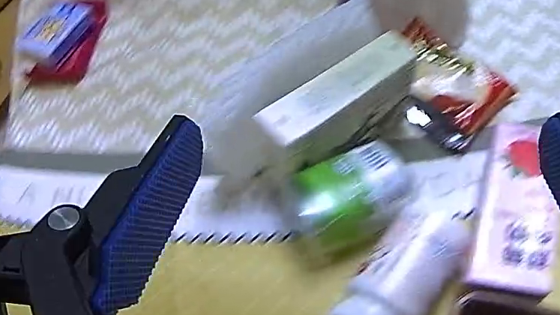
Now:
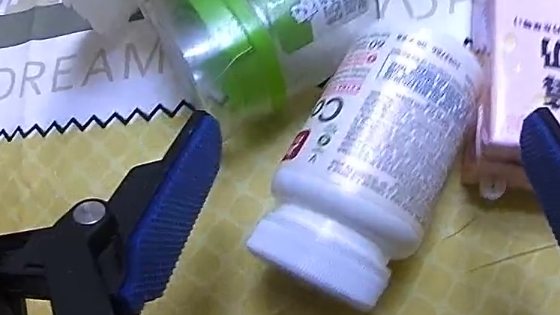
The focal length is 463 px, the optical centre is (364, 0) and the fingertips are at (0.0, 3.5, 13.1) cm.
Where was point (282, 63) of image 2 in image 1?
[358, 224]
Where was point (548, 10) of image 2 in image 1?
[517, 204]
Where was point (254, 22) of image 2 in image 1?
[343, 201]
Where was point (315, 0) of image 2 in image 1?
[380, 191]
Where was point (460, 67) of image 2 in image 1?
[458, 232]
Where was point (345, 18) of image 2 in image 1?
[396, 200]
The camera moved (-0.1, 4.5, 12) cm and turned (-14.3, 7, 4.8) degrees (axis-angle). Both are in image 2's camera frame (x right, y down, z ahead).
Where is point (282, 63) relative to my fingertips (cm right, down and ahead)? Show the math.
Same point in image 1: (358, 224)
Lens distortion: too large to triangulate
Estimated depth ~ 14.2 cm
Right of the camera = (x - centre x) * depth / focal length = (282 - 364) * 14.2 / 463 = -2.5 cm
Down from the camera = (y - centre y) * depth / focal length = (63 - 0) * 14.2 / 463 = 1.9 cm
From the fingertips = (right, down, depth) - fingertips = (-2.5, 1.9, 14.2) - (0.0, 3.5, 13.1) = (-2.5, -1.6, 1.1) cm
Between the fingers? no
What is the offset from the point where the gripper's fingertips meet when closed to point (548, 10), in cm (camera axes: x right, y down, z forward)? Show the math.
Same point in image 1: (517, 204)
Lens distortion: too large to triangulate
Estimated depth ~ 15.6 cm
Right of the camera ~ 6.6 cm
Down from the camera ~ 0.4 cm
From the fingertips = (right, down, depth) - fingertips = (6.6, 0.4, 15.6) - (0.0, 3.5, 13.1) = (6.6, -3.1, 2.5) cm
Between the fingers? no
